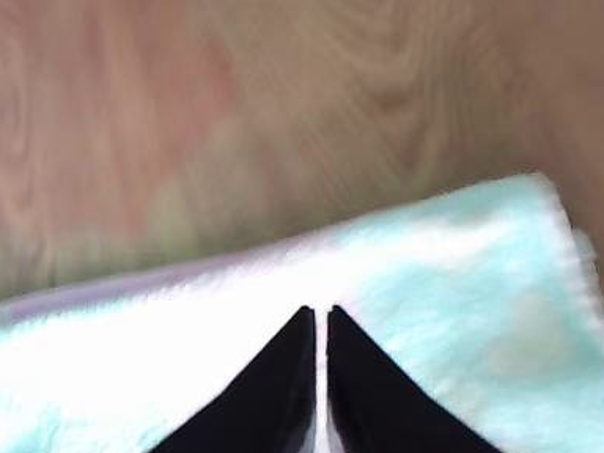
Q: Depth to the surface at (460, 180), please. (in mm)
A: roughly 294 millimeters
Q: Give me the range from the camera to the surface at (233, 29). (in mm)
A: roughly 317 millimeters
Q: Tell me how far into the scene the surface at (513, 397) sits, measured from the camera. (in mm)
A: roughly 262 millimeters
